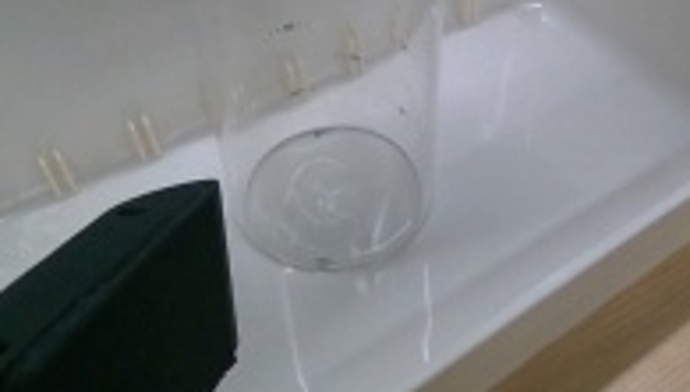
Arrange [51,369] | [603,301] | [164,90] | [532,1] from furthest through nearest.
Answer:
[532,1] > [164,90] > [603,301] > [51,369]

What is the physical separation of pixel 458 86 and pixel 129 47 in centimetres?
10.8

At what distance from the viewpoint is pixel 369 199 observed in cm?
21.2

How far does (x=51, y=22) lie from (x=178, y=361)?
0.501 feet

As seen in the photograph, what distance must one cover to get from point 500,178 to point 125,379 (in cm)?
18.0

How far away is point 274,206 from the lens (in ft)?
0.71

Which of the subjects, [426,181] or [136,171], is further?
[136,171]

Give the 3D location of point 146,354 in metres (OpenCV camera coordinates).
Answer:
(-0.019, 0.015, 0.081)

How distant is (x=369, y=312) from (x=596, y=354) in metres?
0.06

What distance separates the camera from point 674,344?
201 millimetres

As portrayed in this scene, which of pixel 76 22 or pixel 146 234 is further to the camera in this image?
pixel 76 22

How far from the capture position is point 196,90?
0.25m

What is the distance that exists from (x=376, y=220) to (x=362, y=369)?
40mm

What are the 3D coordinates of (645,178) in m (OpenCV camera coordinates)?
(0.098, -0.006, 0.238)

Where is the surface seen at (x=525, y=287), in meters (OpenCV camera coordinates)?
(0.052, 0.026, 0.215)

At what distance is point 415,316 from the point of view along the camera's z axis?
0.21 m

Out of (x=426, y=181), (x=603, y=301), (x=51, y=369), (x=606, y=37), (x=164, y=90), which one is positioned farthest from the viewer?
(x=606, y=37)

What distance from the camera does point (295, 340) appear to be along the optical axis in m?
0.21

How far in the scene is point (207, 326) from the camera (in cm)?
9.3

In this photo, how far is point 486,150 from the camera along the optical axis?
0.821ft

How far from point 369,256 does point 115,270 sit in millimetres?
147

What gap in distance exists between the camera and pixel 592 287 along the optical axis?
178 millimetres

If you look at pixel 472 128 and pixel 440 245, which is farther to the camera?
pixel 472 128
